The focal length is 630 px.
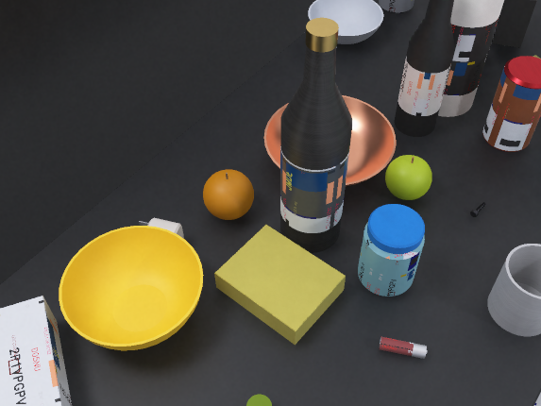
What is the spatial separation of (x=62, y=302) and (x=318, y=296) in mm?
278

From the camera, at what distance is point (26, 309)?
0.67 metres

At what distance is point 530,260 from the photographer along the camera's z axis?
0.71 m

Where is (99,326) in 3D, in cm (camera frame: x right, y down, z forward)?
(-19.2, 13.8, 71.0)

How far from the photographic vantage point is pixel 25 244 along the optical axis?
1.05 meters

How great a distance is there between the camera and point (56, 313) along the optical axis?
735 mm

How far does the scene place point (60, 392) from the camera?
2.039 feet

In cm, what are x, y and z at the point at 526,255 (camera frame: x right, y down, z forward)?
(28.7, 5.9, 70.9)

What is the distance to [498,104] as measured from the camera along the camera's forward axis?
0.85 metres

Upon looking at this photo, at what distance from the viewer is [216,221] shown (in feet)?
2.69

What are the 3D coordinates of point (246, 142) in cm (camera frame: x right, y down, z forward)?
(-3.4, -8.8, 91.6)

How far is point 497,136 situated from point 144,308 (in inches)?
20.88

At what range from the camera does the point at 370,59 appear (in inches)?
40.82

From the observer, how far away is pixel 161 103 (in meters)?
1.18
